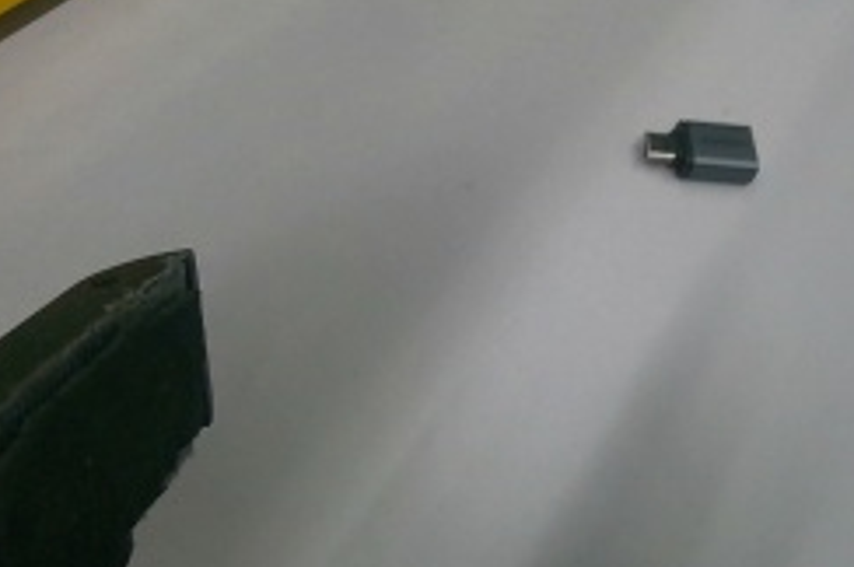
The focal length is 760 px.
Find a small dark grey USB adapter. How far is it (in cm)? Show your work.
Pixel: (705, 148)
Opposite edges: (644, 146), (756, 156)
Span in the image = sqrt((756 - 644)**2 + (156 - 146)**2) = 112 px
True span ~ 2.7 cm
Distance = focal length * true span / span in the image = 760 * 2.7 / 112 = 18.3 cm
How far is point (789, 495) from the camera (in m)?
0.15
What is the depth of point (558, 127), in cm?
19.2
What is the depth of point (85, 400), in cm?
6.6
